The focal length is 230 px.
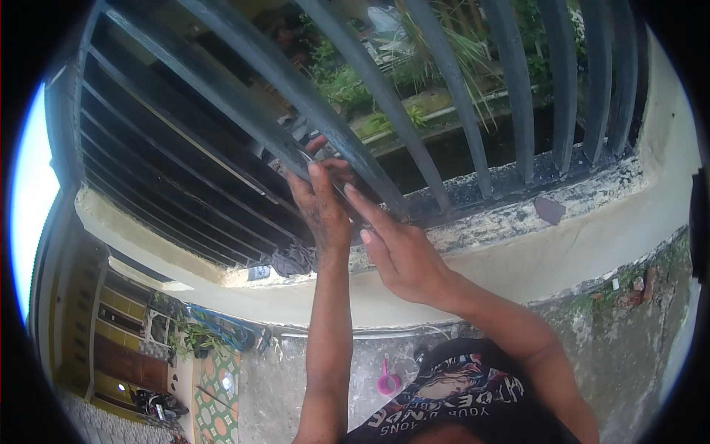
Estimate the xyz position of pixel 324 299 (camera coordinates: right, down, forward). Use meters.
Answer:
(-0.051, 0.102, 0.303)

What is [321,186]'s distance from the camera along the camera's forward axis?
22.5cm

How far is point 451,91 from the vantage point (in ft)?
3.515

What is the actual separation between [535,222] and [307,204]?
311 mm

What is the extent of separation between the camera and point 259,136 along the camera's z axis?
20.8 cm

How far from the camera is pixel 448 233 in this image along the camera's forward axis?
332 mm

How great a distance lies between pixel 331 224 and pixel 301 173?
0.072m

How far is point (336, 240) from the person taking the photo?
0.266 m

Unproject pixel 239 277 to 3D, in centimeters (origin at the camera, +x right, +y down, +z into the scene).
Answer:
(-35.2, 15.0, 58.5)

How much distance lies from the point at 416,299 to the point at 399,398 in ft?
0.773

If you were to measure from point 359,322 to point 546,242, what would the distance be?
118.8 centimetres

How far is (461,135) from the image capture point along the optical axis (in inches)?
51.25

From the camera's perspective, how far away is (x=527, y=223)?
0.263 metres

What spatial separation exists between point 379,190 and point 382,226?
6.8 centimetres

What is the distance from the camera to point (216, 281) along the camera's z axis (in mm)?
594

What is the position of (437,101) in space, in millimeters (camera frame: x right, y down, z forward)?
(454, -735, 1145)

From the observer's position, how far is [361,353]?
5.111 ft
